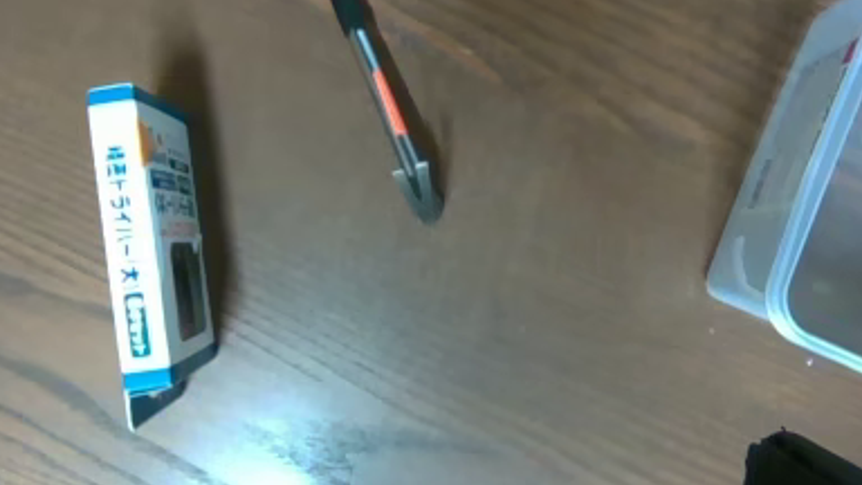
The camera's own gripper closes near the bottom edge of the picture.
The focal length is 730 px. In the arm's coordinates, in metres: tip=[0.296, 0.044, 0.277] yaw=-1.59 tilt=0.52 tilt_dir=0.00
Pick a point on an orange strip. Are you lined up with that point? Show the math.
Orange strip: at (378, 77)
Spot straight below the gripper: (390, 308)
Offset right in the image ≈ -0.006 m
Offset up in the image ≈ 0.120 m
Image right, in the arm's axes = (cos(yaw), sin(yaw)) = (cos(-1.59), sin(-1.59)) = (-0.019, -1.000)
Image up, in the arm's axes = (-sin(yaw), cos(yaw)) = (1.000, -0.019)
Move = offset right × image right + offset up × image up = -0.006 × (-0.019, -1.000) + 0.120 × (1.000, -0.019) = (0.120, 0.004) m
Goal = tip + move = (0.296, 0.044) + (0.120, 0.004) = (0.416, 0.048) m
Length of the move = √(0.120² + 0.004²) = 0.120 m
Lined up (within 0.02 m)? 0.120 ≥ 0.02, so no
